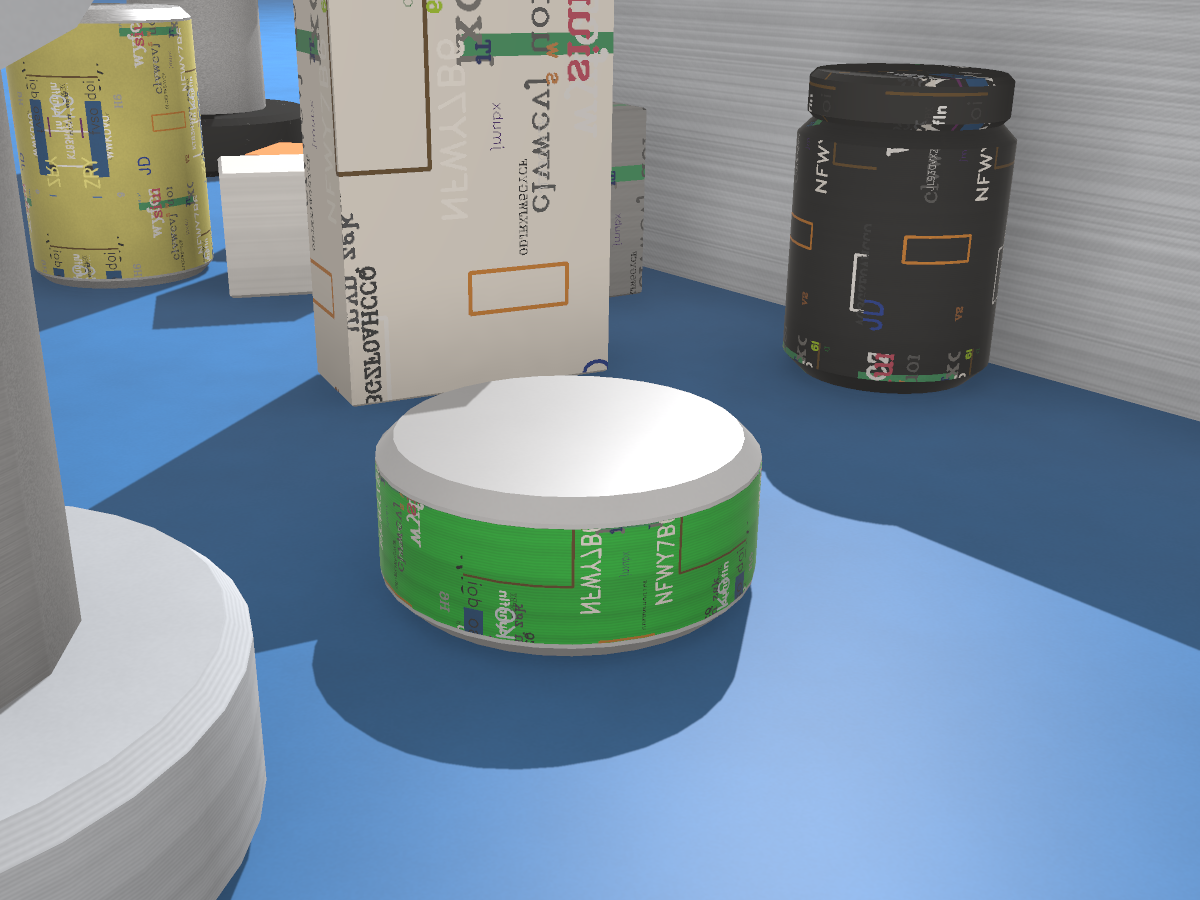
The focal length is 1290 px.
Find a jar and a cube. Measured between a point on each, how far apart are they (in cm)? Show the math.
Jar: pixel (898, 225), depth ≈ 39.7 cm
Cube: pixel (265, 225), depth ≈ 51.7 cm
Gap across the image ≈ 22.7 cm
Depth gap = 51.7 - 39.7 = 12.0 cm
Distance = sqrt(gap across the image^2 + depth gap^2) = sqrt(22.7^2 + 12.0^2) = 25.7 cm
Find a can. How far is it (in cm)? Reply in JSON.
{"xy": [114, 150], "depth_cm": 51.5}
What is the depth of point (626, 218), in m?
0.53
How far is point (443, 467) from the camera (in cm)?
26.2
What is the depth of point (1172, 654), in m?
0.27
